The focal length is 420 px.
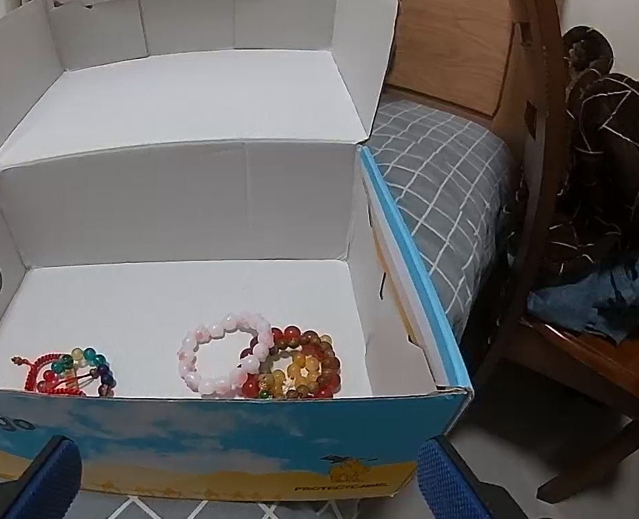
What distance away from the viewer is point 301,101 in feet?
1.19

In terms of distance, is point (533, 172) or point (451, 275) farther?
point (533, 172)

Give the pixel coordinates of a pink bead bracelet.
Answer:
(219, 352)

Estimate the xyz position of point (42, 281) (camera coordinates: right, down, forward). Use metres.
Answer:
(-0.266, 0.013, 0.342)

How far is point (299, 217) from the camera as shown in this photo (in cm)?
36.3

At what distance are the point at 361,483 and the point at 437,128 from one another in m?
0.63

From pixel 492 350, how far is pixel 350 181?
1.318 ft

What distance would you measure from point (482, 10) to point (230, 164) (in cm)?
67.9

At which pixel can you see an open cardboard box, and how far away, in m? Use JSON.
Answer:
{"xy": [175, 454], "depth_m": 0.168}

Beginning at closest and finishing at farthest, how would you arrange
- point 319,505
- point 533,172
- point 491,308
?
point 319,505, point 533,172, point 491,308

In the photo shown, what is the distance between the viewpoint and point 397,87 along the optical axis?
2.768ft

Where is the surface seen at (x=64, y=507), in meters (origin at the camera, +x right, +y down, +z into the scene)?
(-0.063, 0.061, 0.077)

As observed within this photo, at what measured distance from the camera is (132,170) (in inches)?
12.37

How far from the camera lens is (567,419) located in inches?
34.16

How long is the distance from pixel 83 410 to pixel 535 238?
0.50 meters

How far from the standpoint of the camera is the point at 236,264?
379 mm

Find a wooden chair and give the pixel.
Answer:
(635,369)

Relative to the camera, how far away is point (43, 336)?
29.0 cm

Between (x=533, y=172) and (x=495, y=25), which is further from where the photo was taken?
(x=495, y=25)

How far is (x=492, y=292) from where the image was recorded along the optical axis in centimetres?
62.5
